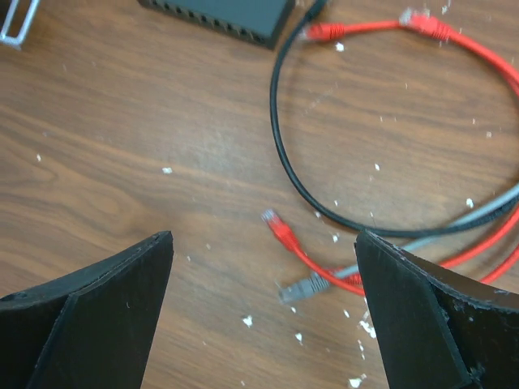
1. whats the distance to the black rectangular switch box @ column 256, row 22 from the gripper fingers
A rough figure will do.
9 inches
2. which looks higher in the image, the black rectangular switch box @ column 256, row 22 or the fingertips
the black rectangular switch box @ column 256, row 22
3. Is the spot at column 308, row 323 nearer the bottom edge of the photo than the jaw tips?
yes
